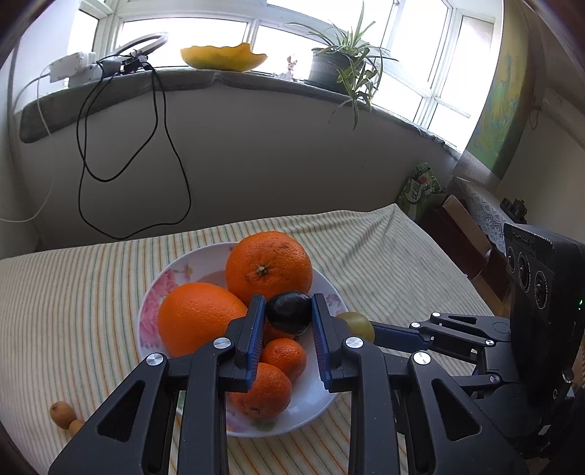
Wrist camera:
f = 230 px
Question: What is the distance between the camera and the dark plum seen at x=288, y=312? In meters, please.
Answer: About 0.112 meters

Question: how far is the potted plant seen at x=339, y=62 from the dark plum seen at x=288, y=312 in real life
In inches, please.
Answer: About 19.7 inches

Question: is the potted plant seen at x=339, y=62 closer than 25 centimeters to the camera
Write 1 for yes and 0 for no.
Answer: 0

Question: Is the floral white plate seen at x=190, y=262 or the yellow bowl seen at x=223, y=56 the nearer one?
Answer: The floral white plate

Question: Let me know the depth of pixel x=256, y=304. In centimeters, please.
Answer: About 10.7 centimeters

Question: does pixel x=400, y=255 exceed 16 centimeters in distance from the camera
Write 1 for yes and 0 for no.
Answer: 1

